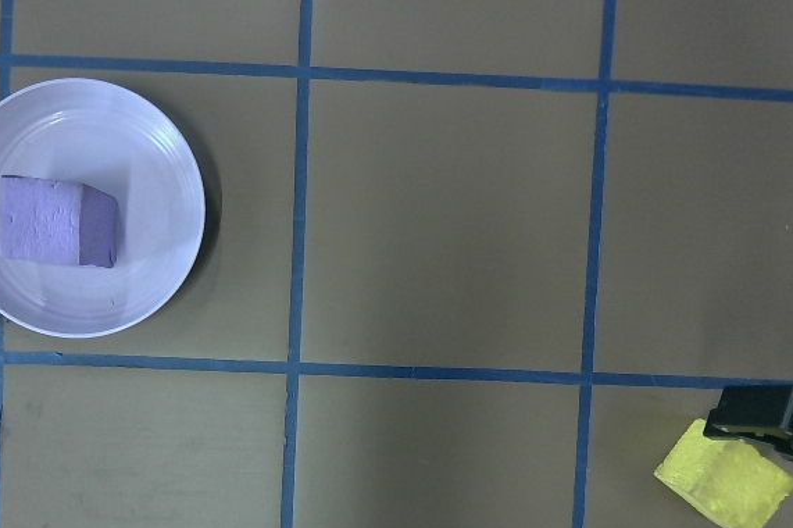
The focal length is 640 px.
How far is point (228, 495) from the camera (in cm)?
52.7
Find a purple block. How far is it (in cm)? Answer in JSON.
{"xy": [53, 221], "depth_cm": 45.6}
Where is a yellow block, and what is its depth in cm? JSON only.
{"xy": [735, 487], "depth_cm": 47.1}
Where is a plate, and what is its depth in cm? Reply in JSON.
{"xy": [81, 131], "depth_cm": 51.2}
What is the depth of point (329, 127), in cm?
51.9
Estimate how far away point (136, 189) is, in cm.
51.6
